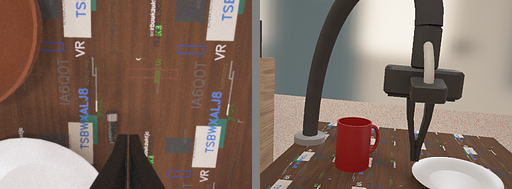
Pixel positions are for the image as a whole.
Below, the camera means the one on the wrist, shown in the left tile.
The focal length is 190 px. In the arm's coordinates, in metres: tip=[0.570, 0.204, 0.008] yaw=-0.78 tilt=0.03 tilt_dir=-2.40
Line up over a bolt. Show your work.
Bolt: at (112, 125)
Spot straight below the gripper: (128, 104)
Gap right in the picture ≈ -0.019 m
Gap up in the picture ≈ -0.023 m
Picture right, in the arm's axes = (cos(yaw), sin(yaw)) = (cos(-0.78), sin(-0.78)) = (0.711, -0.703)
Picture up, in the arm's axes = (-sin(yaw), cos(yaw)) = (0.703, 0.711)
Move = gap right · picture right + gap up · picture up = -0.019 · (0.711, -0.703) + (-0.023) · (0.703, 0.711) = (-0.030, -0.003) m
Target = tip + move = (0.570, 0.204) + (-0.030, -0.003) = (0.540, 0.201) m
Distance to move = √((-0.030)² + (-0.003)²) = 0.030 m
Lined up before the move (within 0.02 m)? 0.030 ≥ 0.02, so no
